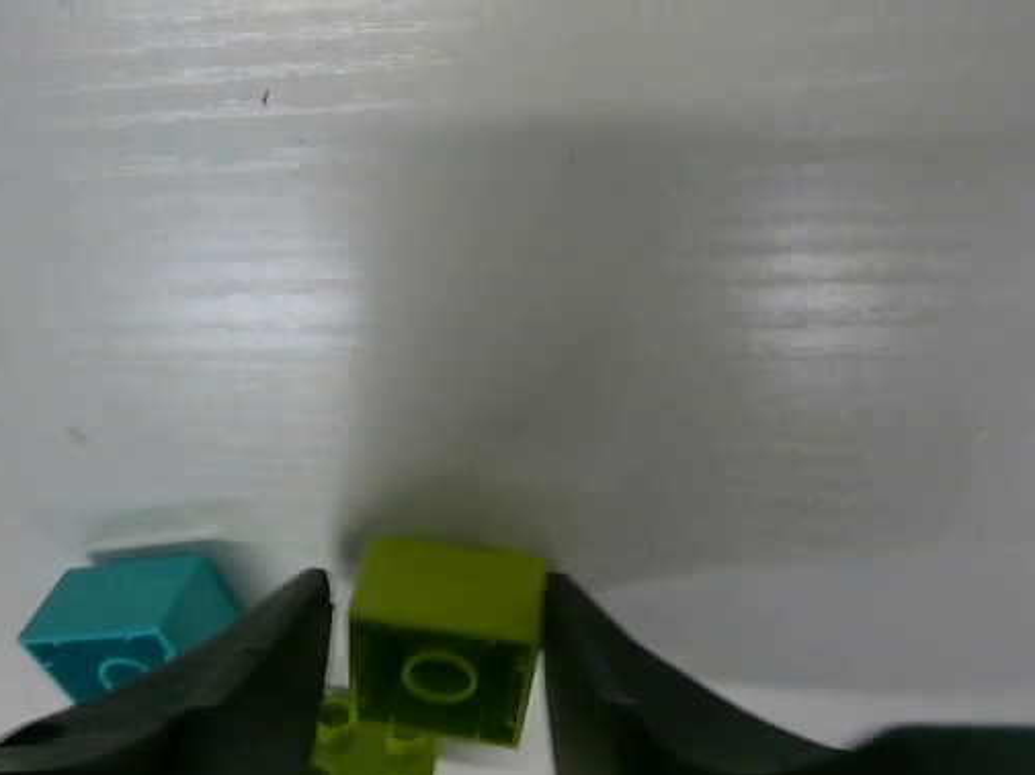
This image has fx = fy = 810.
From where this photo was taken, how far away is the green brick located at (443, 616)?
5.3 in
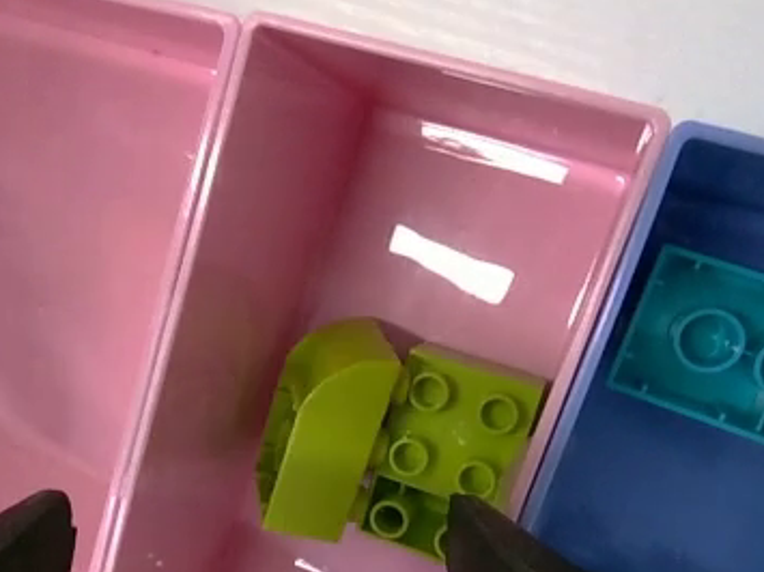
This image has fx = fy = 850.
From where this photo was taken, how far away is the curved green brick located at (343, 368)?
7.4 in
